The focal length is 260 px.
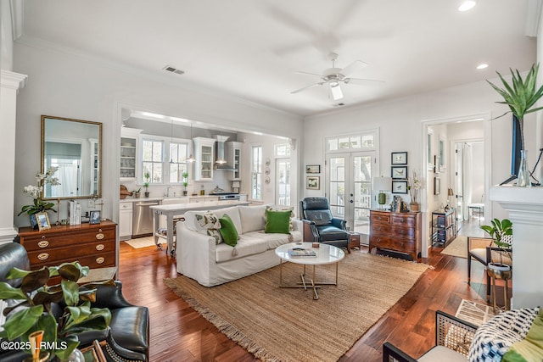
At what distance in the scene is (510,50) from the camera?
3.04 metres

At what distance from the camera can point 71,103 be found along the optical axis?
3.20 m

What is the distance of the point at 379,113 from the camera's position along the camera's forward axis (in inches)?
206

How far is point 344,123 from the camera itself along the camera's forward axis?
5770 millimetres

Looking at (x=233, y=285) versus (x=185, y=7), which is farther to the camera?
(x=233, y=285)

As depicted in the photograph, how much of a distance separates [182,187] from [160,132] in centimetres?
159

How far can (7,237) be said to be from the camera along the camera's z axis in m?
2.42

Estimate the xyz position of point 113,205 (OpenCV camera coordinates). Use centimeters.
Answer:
(-215, 33, 349)

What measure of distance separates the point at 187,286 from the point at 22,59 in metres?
3.23

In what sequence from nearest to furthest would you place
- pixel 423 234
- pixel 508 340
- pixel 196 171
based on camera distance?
pixel 508 340 → pixel 423 234 → pixel 196 171

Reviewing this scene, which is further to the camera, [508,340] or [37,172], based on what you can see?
[37,172]

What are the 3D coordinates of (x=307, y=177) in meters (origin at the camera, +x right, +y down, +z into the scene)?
(0.91, -0.09, 6.46)

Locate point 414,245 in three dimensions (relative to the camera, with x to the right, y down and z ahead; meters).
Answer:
(2.45, 1.10, 4.40)

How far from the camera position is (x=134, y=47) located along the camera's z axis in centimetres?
305

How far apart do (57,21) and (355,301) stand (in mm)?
4300

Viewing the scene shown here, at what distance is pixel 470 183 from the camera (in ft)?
27.2

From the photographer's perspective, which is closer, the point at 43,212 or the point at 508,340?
the point at 508,340

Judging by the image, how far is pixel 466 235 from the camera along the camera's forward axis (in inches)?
247

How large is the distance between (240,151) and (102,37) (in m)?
5.64

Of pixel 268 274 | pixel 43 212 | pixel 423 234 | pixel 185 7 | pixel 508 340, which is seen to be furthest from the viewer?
pixel 423 234

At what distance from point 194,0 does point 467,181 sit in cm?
902

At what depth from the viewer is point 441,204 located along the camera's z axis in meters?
6.16

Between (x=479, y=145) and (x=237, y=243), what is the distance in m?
8.90
